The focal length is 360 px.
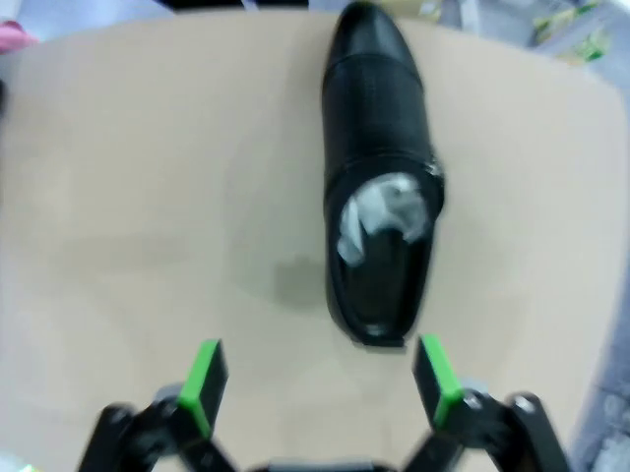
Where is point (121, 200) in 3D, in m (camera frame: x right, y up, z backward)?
(-0.180, 0.041, -0.297)

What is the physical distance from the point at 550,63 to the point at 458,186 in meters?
0.181

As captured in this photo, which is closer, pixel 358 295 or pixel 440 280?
pixel 358 295

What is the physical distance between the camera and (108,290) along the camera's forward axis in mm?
305

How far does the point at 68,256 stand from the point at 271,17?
0.306 metres

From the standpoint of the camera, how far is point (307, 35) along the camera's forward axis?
28.1 cm

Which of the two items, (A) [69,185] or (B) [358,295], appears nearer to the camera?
(B) [358,295]

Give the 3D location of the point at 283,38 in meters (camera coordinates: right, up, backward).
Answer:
(-0.029, 0.183, -0.281)

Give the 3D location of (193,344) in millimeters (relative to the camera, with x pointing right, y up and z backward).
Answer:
(-113, -93, -310)

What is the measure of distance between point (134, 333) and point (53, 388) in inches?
6.37

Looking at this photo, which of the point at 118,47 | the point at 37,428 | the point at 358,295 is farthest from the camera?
the point at 37,428

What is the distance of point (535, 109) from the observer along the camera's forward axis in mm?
283

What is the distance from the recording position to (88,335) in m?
0.311

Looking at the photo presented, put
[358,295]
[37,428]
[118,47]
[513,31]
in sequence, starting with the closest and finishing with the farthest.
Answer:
1. [358,295]
2. [118,47]
3. [37,428]
4. [513,31]

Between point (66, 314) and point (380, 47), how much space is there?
1.285ft

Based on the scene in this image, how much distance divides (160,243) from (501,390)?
0.366 metres

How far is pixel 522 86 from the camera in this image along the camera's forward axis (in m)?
0.281

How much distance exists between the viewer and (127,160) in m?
0.293

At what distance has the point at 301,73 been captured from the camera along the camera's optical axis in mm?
285

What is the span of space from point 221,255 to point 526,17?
149.6cm

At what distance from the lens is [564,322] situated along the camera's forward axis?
12.02 inches

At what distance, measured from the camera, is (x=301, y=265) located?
0.301 meters

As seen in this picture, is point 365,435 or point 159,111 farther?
point 365,435
